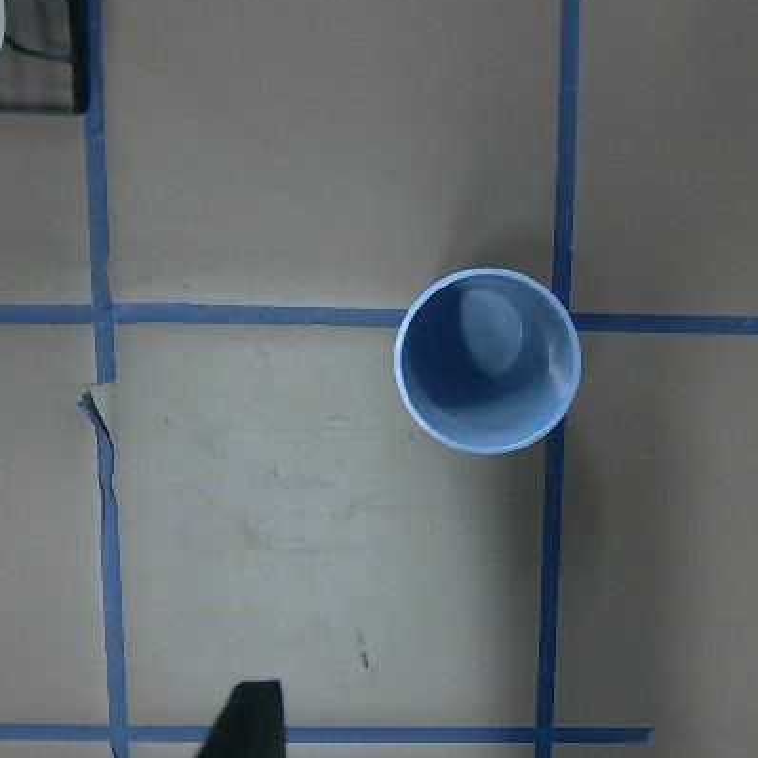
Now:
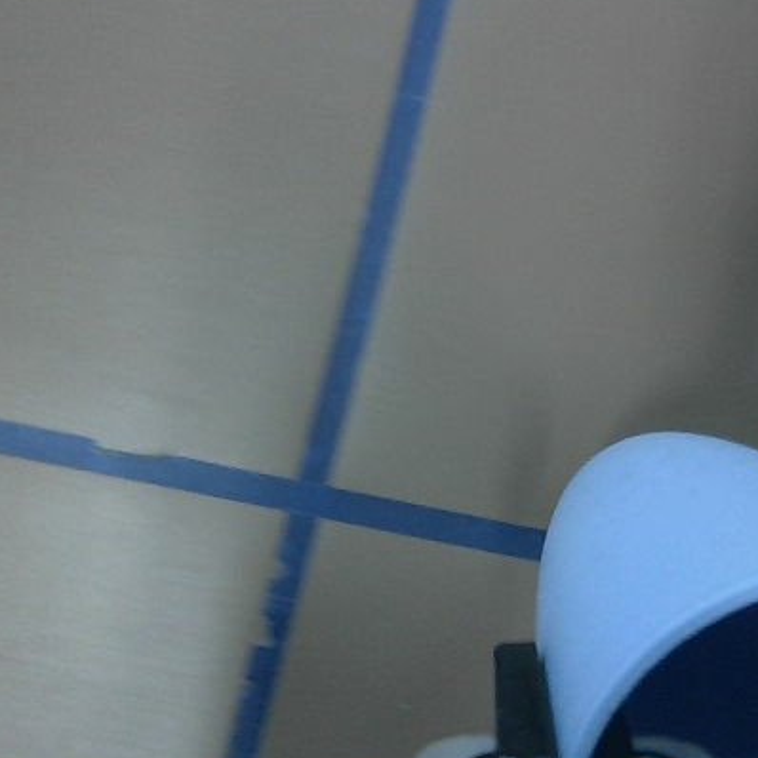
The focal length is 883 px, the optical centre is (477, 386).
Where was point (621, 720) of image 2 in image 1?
on the gripper
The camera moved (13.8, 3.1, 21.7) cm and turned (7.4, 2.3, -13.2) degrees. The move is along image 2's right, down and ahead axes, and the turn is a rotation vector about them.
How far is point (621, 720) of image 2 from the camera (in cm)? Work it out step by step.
Same point in image 1: it moves with the camera, so can't triangulate
Depth ≈ 13.1 cm
